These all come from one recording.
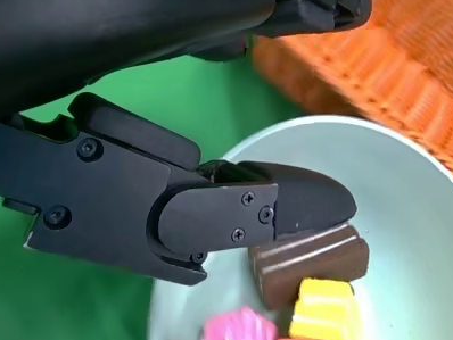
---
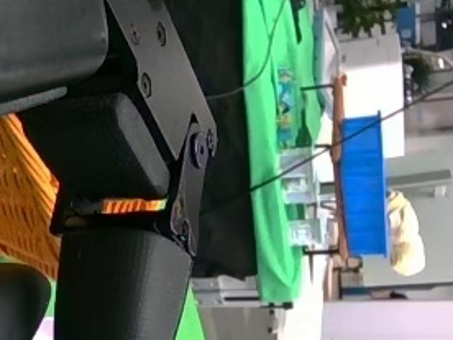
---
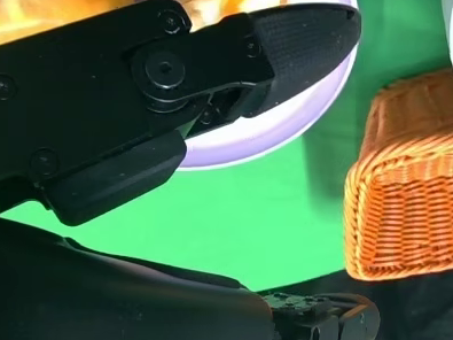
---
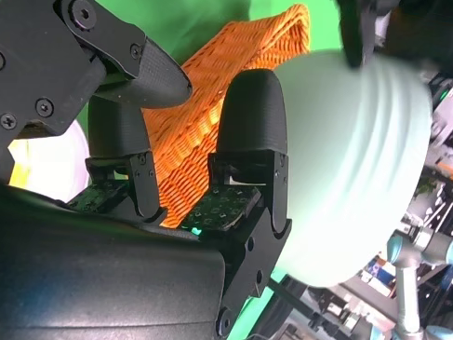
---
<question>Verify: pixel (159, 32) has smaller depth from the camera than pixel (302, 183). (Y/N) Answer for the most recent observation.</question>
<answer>N</answer>
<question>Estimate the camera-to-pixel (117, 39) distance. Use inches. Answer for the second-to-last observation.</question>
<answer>3.2 in</answer>
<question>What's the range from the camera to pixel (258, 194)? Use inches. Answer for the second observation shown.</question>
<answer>44.3 in</answer>
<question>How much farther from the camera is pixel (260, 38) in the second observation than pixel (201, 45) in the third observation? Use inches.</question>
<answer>37.2 in</answer>
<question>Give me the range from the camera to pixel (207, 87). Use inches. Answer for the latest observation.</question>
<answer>14.6 in</answer>
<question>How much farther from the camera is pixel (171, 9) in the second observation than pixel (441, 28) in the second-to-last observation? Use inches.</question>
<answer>27.3 in</answer>
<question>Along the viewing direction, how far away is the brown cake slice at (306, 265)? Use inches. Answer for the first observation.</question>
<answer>9.8 in</answer>
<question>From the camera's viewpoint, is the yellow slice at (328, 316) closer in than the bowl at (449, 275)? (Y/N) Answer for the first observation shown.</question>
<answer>Y</answer>
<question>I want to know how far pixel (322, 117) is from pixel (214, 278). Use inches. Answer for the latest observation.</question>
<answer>6.3 in</answer>
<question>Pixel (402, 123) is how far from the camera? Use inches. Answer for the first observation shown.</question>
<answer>10.5 in</answer>
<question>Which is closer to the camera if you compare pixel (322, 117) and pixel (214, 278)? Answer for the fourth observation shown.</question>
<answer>pixel (214, 278)</answer>
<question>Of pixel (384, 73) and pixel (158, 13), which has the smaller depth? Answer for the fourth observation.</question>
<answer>pixel (384, 73)</answer>
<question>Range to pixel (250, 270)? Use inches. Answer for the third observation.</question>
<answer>19.9 in</answer>
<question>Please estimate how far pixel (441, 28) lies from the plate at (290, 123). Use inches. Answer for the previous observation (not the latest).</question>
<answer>4.4 in</answer>
